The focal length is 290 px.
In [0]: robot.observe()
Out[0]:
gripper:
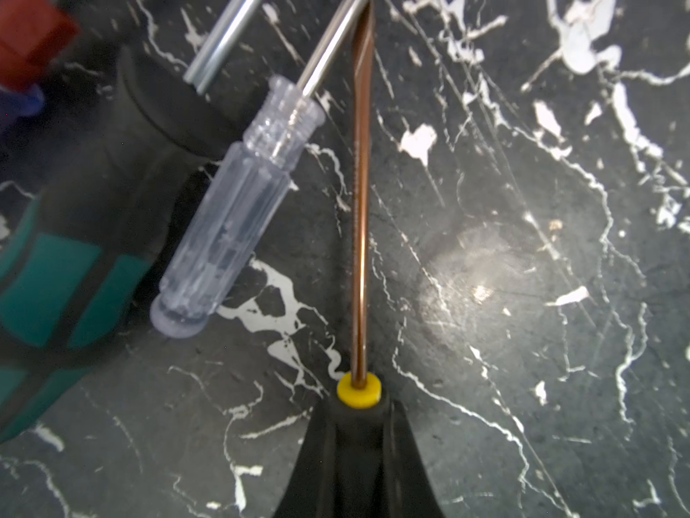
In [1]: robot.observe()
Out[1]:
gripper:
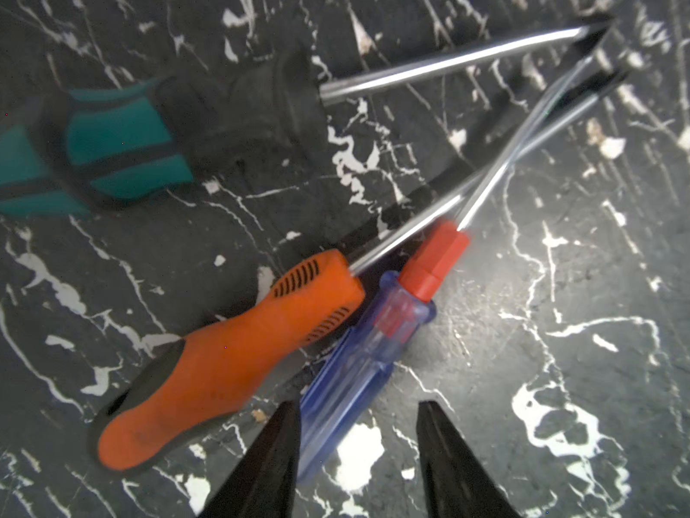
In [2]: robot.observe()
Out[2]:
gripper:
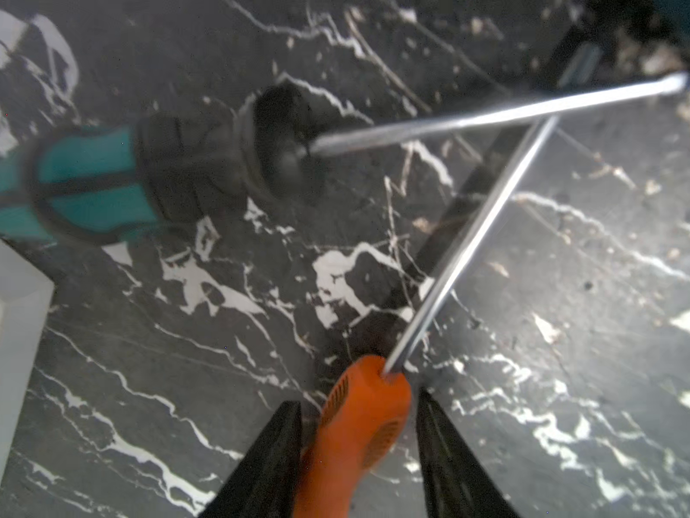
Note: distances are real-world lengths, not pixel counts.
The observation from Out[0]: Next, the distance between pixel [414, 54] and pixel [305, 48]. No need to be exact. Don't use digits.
Three centimetres
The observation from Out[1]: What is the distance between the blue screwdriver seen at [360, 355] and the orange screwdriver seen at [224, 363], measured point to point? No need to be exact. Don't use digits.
Four centimetres
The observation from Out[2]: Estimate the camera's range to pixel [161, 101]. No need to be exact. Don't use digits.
Eight centimetres
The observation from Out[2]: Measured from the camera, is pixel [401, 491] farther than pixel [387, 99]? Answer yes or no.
Yes
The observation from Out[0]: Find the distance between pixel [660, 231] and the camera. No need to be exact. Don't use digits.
Nine centimetres
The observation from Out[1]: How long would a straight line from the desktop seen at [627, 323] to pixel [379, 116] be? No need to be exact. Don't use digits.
Eleven centimetres
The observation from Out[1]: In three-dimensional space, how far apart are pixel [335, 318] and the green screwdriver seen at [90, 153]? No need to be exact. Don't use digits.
Seven centimetres
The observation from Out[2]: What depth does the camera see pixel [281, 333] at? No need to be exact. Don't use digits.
Nine centimetres
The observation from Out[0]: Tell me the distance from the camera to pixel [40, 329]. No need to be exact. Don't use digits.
Seven centimetres
